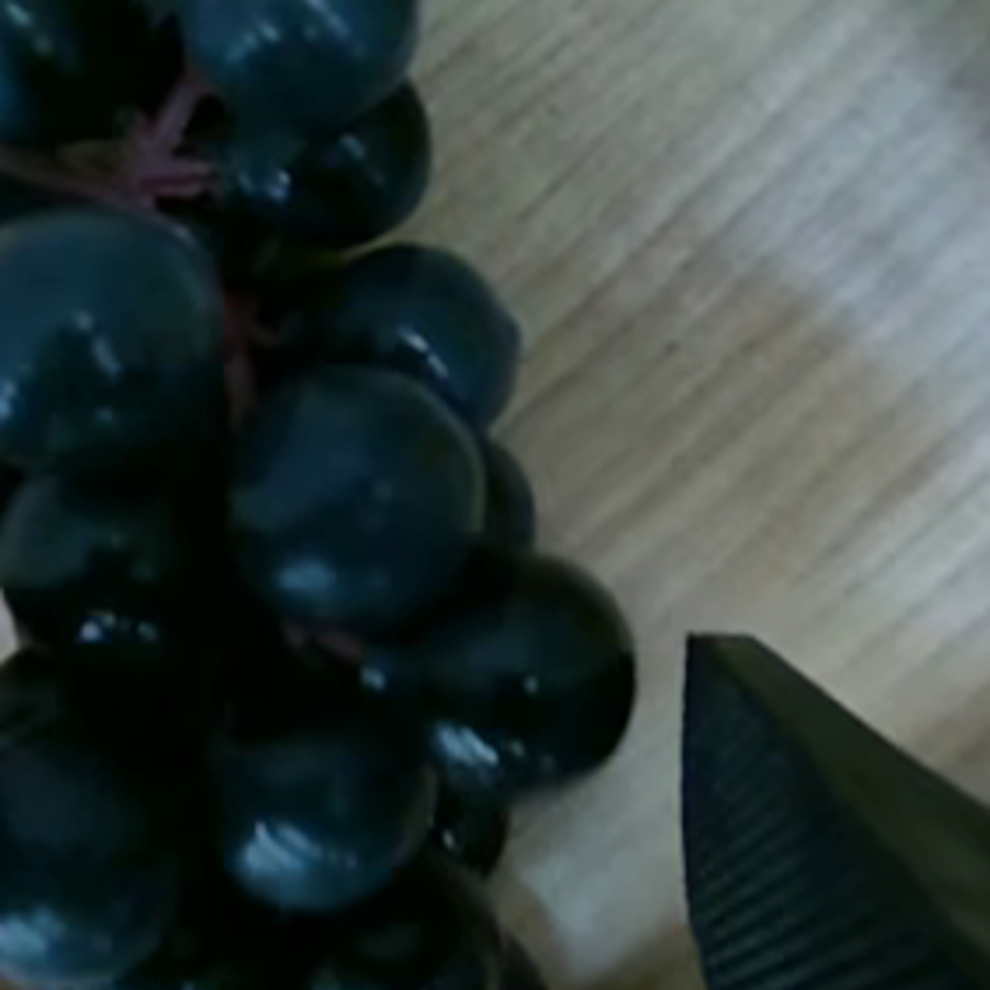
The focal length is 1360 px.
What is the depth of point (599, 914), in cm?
16.8
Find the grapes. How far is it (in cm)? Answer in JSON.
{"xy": [243, 522], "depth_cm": 10.4}
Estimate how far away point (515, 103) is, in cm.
15.5
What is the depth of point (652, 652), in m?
0.162
